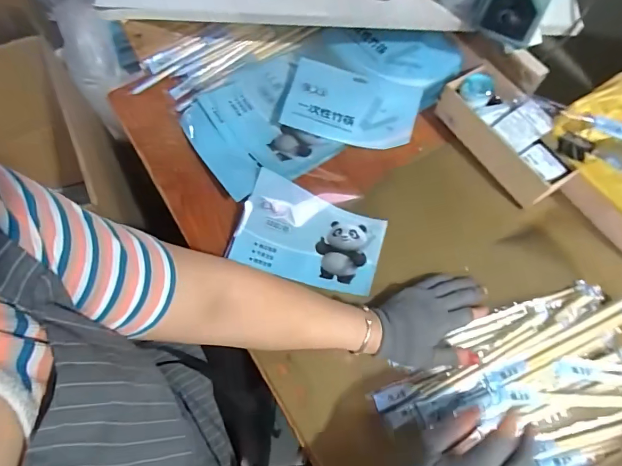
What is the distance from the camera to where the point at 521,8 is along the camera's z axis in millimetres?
519

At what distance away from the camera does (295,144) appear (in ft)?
2.026

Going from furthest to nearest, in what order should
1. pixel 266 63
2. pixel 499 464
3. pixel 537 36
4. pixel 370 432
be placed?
pixel 266 63 > pixel 537 36 > pixel 370 432 > pixel 499 464

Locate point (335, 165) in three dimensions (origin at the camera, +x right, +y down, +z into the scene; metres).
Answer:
(0.036, -0.102, 0.619)

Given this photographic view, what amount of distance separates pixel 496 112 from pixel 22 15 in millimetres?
1140

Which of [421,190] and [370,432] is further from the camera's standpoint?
[421,190]

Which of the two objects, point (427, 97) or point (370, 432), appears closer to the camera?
point (370, 432)

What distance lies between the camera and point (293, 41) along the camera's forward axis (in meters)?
0.691

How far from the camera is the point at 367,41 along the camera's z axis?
0.665m

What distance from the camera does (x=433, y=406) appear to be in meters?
0.474

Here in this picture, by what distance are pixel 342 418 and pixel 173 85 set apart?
0.563m

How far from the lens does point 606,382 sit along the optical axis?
0.488m

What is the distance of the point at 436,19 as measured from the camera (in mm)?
585

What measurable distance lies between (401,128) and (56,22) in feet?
3.000

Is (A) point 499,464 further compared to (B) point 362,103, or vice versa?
(B) point 362,103

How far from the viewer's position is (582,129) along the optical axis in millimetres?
568

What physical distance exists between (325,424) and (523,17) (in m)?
0.557

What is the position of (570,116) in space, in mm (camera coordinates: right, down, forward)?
(350, -158, 556)

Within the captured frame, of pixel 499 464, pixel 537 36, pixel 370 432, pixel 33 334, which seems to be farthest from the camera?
pixel 537 36

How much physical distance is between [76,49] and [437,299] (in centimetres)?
101.9

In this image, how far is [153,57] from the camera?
0.677 meters

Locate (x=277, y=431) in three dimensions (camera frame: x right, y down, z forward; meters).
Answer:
(-0.075, 0.450, 0.935)
